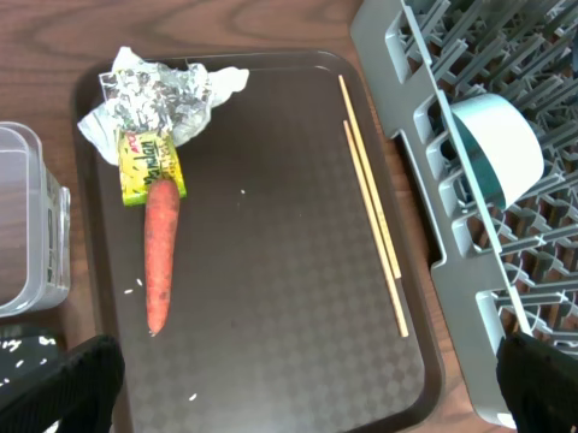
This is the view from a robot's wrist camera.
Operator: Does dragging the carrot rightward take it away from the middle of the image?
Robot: no
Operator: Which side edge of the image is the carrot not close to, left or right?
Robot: right
